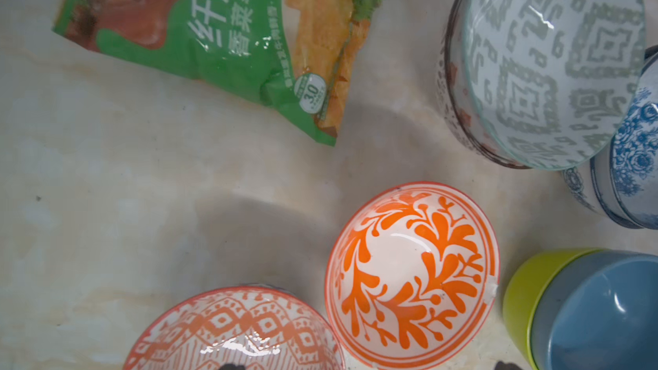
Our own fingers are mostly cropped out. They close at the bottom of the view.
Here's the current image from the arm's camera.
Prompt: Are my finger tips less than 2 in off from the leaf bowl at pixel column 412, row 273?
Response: no

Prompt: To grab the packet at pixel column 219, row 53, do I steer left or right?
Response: It's left for the packet at pixel column 219, row 53.

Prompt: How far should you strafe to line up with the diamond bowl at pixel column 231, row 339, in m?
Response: Just about 0.092 m to the left.

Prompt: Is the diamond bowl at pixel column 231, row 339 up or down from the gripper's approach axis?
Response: Shift down.

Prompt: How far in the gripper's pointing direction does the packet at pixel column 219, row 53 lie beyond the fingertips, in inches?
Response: Estimated 3.8 in.

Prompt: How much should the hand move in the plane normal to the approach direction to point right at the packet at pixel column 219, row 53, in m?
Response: To line the gripper up with the packet at pixel column 219, row 53 in its own frame, it should move 0.072 m to the left and 0.098 m up.

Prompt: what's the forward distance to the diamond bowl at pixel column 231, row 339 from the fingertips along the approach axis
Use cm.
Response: 7.0 cm from the fingertips.

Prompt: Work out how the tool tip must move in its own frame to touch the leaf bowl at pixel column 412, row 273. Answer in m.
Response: It's 0.041 m to the right, 0.040 m down and 0.102 m forward.

